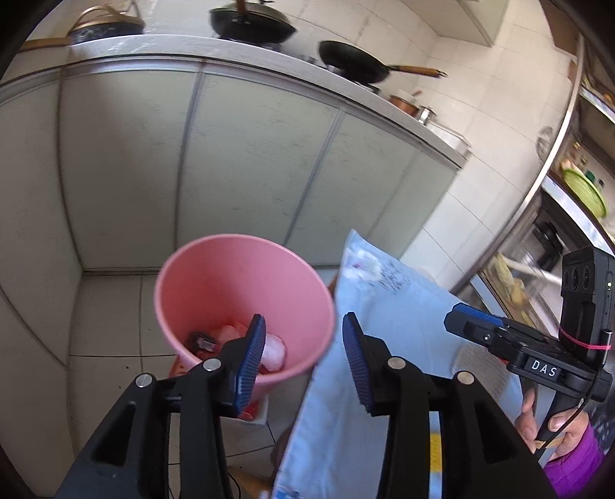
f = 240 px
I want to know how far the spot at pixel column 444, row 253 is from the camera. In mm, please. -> ~1070mm.
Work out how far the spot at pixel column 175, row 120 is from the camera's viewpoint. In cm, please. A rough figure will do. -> ~42cm.
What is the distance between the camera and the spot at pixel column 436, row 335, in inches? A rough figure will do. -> ~14in.
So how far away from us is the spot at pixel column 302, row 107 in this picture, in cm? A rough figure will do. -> ~53cm.
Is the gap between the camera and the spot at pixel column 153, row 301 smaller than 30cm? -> No.
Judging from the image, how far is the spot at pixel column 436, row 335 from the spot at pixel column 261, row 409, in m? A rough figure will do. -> ~0.35m.
